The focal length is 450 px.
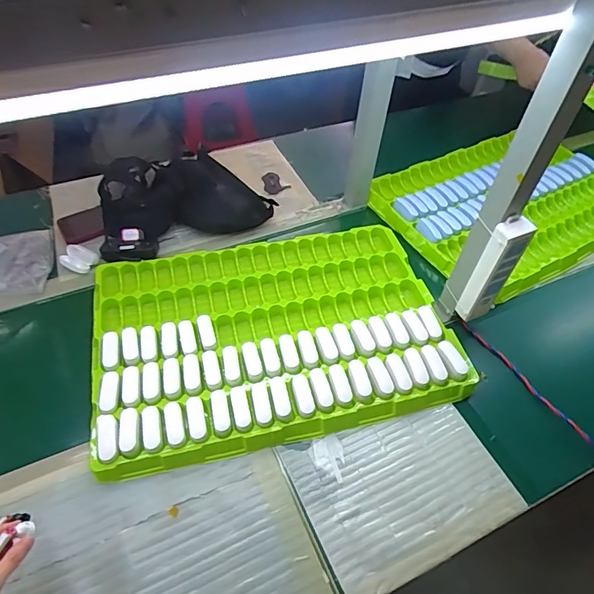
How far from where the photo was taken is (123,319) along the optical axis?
0.791 meters

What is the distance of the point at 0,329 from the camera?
0.790 m

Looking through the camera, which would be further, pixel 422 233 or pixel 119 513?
pixel 422 233

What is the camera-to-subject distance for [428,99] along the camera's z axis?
143.2cm

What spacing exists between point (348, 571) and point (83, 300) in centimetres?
62.2

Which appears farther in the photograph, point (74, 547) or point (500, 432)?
point (500, 432)

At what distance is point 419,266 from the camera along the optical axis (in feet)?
3.302

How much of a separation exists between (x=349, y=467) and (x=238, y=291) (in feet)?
1.223

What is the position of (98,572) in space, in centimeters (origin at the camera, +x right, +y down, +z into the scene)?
(-24.1, 33.6, 54.3)

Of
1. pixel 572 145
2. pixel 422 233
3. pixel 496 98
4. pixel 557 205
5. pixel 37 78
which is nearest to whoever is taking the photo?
pixel 37 78

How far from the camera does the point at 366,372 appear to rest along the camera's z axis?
698 millimetres

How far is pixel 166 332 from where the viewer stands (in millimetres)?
730

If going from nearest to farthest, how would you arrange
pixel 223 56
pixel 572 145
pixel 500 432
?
1. pixel 223 56
2. pixel 500 432
3. pixel 572 145

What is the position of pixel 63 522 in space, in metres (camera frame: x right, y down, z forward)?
(-0.303, 0.293, 0.578)

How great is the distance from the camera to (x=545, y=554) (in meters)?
1.202

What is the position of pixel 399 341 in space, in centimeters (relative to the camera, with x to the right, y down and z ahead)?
(16.9, 7.3, 73.4)

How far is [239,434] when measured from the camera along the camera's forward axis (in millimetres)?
628

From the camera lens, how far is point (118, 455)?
601 mm

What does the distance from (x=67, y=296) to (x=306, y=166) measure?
0.697 meters

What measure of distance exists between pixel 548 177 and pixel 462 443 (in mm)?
733

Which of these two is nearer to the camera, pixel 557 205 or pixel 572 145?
pixel 557 205

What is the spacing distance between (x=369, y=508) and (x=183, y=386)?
0.319 metres

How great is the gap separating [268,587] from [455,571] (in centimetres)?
88.5
